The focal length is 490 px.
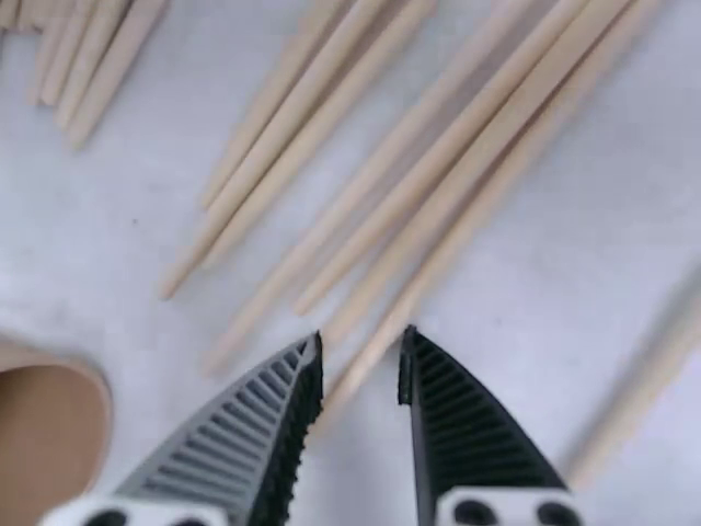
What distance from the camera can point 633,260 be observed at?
119mm

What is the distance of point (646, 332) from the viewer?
12.2cm

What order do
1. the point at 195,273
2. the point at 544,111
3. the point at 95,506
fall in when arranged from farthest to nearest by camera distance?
the point at 195,273
the point at 544,111
the point at 95,506

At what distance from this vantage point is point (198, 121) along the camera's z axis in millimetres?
143

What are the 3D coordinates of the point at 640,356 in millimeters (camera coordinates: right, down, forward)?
(72, 23, 123)

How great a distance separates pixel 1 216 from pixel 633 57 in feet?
0.64

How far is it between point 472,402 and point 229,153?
0.305 feet

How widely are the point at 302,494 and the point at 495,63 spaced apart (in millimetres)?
139

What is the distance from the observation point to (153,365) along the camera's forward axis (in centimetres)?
16.8

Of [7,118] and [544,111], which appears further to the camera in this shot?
[7,118]

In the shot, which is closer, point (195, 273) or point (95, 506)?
point (95, 506)

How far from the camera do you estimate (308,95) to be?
12.9 cm

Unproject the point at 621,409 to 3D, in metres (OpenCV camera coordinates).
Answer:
(0.069, 0.037, 0.126)

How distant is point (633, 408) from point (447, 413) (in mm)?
57

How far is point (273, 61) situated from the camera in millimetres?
133

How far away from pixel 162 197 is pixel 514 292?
0.11 meters

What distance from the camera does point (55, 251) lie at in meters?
0.17

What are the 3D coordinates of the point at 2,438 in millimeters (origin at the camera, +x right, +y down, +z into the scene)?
(-135, 68, 191)

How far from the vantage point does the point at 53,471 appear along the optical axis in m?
0.19

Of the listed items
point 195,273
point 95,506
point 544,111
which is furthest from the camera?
point 195,273

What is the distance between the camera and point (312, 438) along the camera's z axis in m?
0.15

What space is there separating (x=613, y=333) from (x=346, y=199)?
76 mm

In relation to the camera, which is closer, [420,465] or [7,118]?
[420,465]
